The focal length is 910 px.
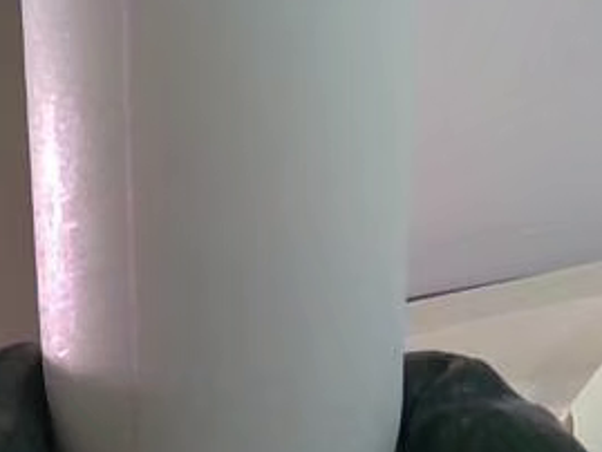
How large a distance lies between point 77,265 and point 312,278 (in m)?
0.02

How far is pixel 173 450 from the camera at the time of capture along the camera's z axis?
7.3 centimetres

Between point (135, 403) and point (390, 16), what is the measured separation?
37 mm

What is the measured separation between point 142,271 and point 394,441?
0.03 meters

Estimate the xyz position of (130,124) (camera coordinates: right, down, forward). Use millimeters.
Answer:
(-13, -8, 71)

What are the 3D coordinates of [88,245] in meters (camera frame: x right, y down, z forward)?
(-0.018, 0.002, 0.074)

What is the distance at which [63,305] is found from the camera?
0.08 m

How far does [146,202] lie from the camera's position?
0.07 m

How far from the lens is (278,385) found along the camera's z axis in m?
0.07

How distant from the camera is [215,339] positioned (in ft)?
0.24

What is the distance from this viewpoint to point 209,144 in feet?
0.23

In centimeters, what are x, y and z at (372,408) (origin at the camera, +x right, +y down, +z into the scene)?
(0.6, 1.6, 7.8)

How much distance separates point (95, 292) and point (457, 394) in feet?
0.11

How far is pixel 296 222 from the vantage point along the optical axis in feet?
0.24

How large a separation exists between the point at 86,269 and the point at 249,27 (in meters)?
0.02

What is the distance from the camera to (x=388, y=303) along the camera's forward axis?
0.08 metres

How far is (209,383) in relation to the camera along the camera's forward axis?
0.238 feet
